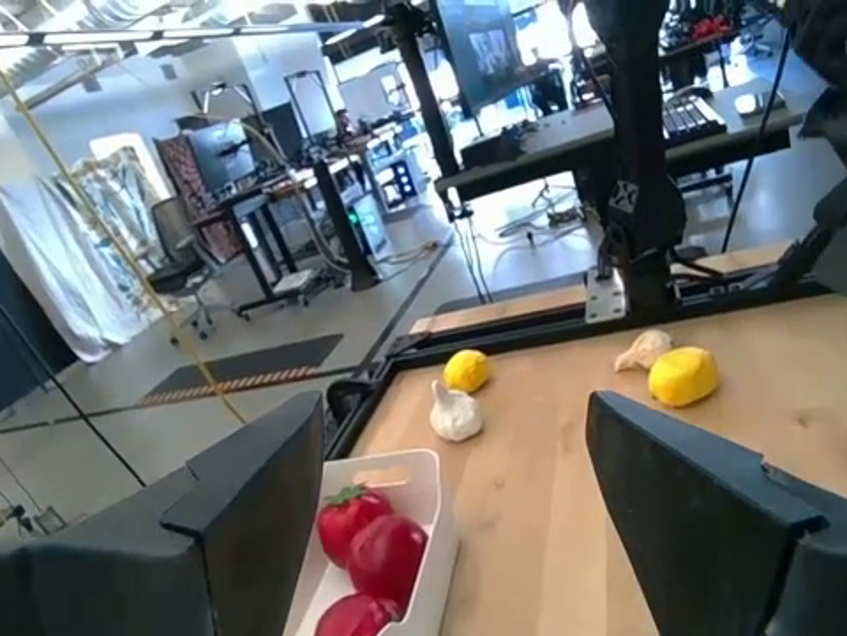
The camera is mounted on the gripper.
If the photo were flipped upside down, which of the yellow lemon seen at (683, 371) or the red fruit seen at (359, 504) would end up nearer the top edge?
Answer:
the red fruit
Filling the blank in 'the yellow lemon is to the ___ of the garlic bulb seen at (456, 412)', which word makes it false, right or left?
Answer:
left
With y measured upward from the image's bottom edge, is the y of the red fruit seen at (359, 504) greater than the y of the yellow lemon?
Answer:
no
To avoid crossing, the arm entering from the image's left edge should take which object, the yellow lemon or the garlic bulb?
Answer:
the garlic bulb
